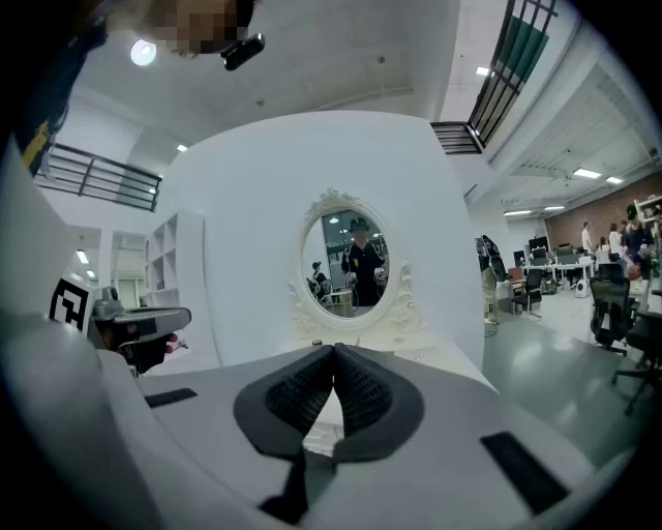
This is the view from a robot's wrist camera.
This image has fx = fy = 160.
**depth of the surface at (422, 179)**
69.7 centimetres

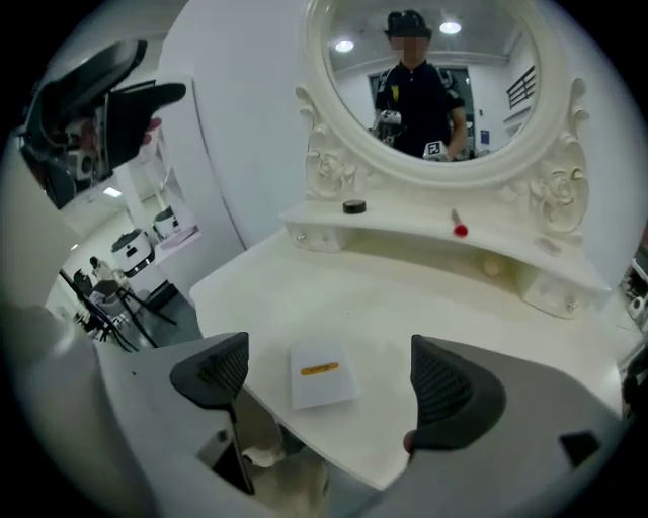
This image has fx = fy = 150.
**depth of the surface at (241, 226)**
103.0 centimetres

